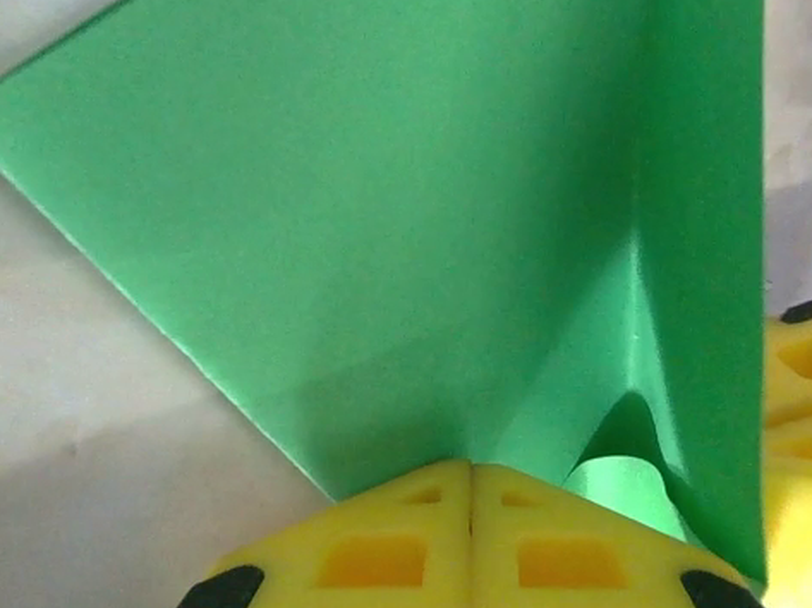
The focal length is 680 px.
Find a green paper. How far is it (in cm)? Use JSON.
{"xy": [411, 155], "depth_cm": 7.4}
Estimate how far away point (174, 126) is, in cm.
5.8
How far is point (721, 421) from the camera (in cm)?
8.6
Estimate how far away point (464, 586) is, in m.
0.062
